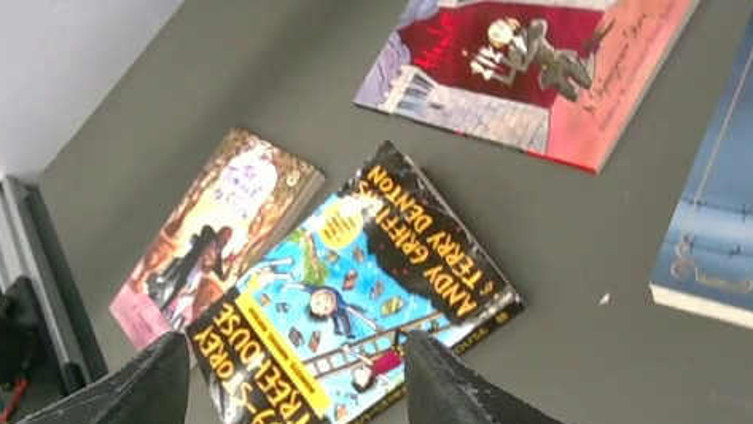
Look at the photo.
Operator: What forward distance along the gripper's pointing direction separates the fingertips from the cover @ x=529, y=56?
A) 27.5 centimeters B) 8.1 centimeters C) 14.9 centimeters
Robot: A
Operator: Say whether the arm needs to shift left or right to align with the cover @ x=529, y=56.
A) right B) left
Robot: A
